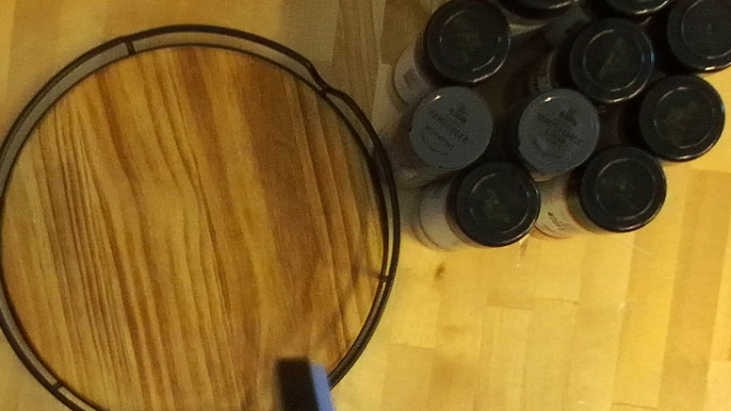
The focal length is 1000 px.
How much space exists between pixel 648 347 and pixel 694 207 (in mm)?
90

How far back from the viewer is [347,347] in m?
0.59

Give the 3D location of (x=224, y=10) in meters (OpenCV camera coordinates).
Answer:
(-0.087, -0.118, 0.617)

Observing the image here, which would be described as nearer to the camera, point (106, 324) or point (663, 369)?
point (106, 324)

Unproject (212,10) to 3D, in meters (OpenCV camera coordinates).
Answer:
(-0.095, -0.118, 0.616)

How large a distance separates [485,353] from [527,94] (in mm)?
172

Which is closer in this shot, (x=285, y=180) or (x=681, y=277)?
(x=285, y=180)

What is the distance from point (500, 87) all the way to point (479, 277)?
0.443 ft

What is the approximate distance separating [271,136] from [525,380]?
0.22m

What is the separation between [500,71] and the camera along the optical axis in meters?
0.54

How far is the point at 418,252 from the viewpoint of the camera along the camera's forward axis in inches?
24.63

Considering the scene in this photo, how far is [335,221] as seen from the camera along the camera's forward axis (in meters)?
0.59

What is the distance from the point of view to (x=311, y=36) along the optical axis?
0.62 metres

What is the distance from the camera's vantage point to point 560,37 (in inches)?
21.46

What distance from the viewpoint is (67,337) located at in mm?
564

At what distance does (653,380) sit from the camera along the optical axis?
643 mm

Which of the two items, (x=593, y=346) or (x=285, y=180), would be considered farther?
(x=593, y=346)

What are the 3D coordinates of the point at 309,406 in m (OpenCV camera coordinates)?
(-0.007, 0.026, 0.128)

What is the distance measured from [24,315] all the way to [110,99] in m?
0.14

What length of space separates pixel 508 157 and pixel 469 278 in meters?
0.12

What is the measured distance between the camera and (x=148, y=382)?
1.869 ft
